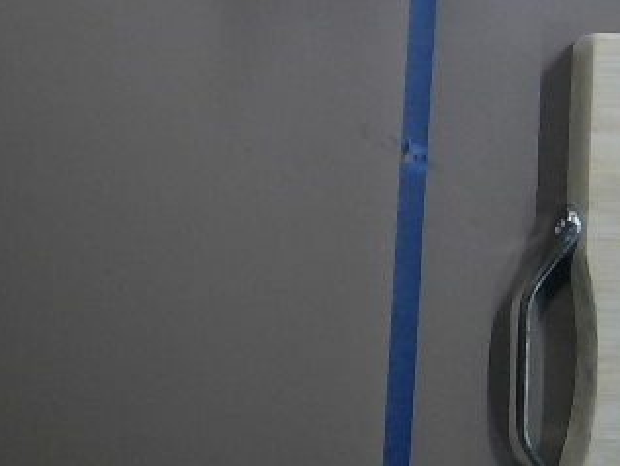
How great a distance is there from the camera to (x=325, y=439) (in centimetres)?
34.2

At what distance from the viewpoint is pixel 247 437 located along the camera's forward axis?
0.34 meters

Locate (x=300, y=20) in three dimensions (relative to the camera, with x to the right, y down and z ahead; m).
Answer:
(-0.004, -0.078, 0.331)

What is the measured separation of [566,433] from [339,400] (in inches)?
3.42

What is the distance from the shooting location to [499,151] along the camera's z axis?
34.2 centimetres

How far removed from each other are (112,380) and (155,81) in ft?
0.36

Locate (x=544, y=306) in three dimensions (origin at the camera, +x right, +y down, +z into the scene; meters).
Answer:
(0.088, 0.027, 0.346)

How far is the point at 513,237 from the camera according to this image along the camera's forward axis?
0.34 m

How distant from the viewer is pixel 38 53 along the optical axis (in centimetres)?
32.2

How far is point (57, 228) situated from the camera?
32.7cm

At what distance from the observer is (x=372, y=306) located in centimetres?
34.0

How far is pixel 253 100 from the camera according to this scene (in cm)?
33.1

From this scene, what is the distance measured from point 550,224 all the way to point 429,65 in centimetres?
7.5

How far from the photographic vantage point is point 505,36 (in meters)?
0.34

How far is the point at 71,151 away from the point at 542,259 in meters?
0.18

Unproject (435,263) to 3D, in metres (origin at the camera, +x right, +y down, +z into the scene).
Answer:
(0.046, 0.011, 0.342)

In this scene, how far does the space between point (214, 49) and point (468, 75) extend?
0.10m

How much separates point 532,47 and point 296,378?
0.15 m
